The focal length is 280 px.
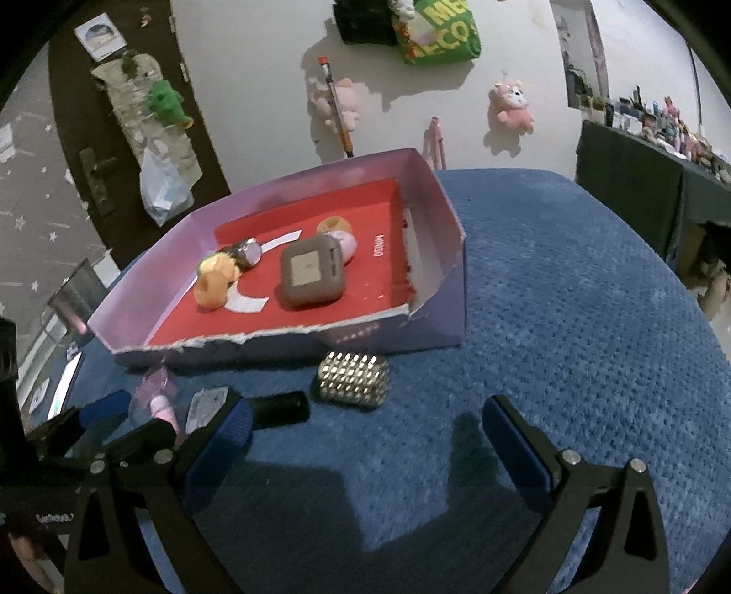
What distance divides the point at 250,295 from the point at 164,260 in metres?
0.156

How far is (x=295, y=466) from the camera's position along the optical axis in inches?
4.82

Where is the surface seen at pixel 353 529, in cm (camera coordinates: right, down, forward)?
(-0.5, 9.1, 9.5)

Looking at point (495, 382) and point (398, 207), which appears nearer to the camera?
point (495, 382)

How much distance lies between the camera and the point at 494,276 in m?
0.188

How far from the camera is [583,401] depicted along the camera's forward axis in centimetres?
10.6

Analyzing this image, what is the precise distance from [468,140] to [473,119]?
106 mm

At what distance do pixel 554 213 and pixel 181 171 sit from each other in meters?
1.260

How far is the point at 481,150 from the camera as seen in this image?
1.036 meters

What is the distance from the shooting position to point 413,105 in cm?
93.6

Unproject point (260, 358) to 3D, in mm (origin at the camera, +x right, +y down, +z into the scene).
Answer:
(-66, 26, 164)

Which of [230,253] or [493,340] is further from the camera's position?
[230,253]

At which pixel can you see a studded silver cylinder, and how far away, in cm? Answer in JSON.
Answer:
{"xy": [353, 379], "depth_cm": 12.9}

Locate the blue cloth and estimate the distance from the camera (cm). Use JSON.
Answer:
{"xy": [572, 297], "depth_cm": 15.5}

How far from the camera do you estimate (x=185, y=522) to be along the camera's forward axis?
0.132 feet

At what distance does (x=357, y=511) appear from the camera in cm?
10.1

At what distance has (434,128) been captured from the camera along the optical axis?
96.9 centimetres

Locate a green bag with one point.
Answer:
[437,31]

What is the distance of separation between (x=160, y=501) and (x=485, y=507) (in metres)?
0.115

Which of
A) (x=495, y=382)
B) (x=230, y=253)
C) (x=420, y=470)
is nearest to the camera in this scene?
(x=420, y=470)
